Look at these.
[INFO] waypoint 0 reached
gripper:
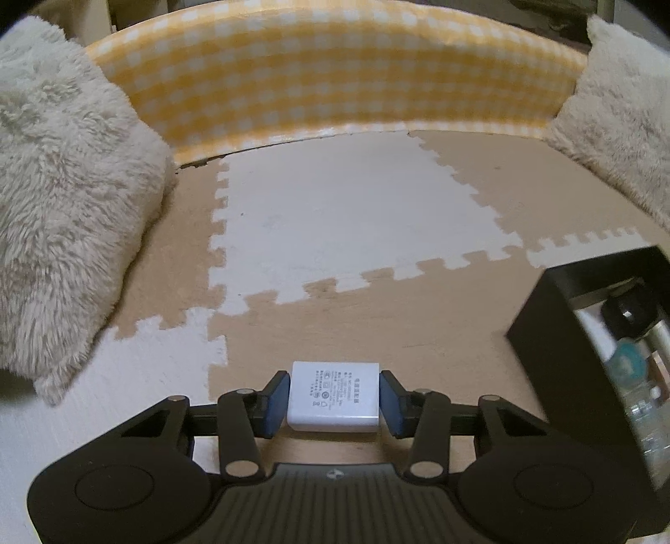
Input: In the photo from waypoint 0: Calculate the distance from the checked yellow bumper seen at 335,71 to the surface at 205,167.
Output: Roughly 22.4 centimeters.
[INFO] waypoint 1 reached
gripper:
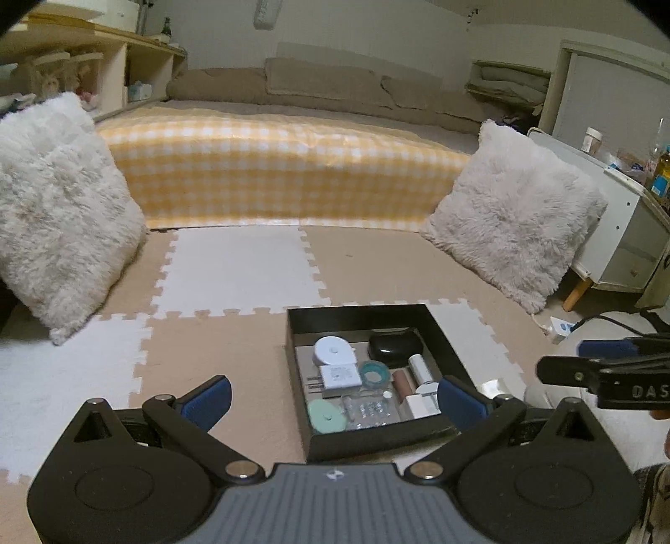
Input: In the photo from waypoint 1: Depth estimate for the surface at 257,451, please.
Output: Its depth is about 30.4 centimeters.
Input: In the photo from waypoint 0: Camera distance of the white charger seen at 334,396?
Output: It's roughly 14.1 centimeters from the lens.
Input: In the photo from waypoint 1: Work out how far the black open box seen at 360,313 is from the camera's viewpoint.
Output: It's roughly 42.0 centimeters from the lens.
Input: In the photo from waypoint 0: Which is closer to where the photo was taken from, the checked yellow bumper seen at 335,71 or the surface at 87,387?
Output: The surface at 87,387.
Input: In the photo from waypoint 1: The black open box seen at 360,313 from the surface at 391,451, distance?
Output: Somewhere around 18.6 centimeters.
